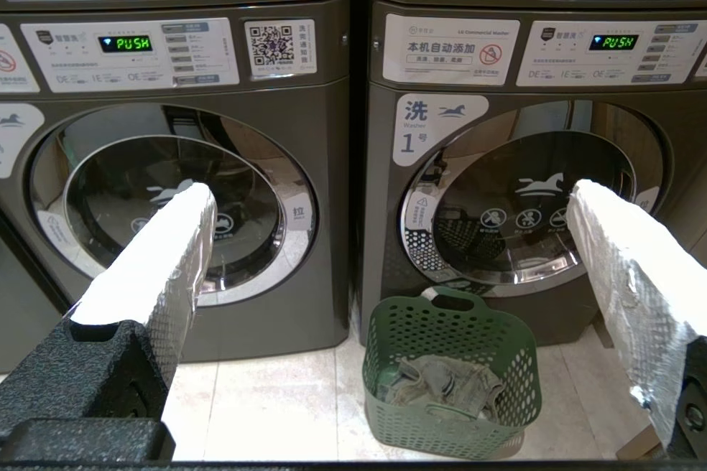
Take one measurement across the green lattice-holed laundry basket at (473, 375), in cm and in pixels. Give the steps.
Real size ≈ 39.7 cm
Edge pixels: (364, 360), (539, 385)
Size in pixels = √((539 − 364)² + (385 − 360)²) = 177 px
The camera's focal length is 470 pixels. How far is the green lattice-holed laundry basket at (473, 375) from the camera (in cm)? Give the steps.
Depth = focal length × real size ÷ size in pixels = 470 × 39.7 ÷ 177 = 105.4 cm
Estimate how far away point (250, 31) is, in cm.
67.0
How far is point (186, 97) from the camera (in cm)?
73.0
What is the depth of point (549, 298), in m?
1.151
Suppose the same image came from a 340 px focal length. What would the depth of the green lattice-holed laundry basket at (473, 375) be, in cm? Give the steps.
Depth = focal length × real size ÷ size in pixels = 340 × 39.7 ÷ 177 = 76.3 cm
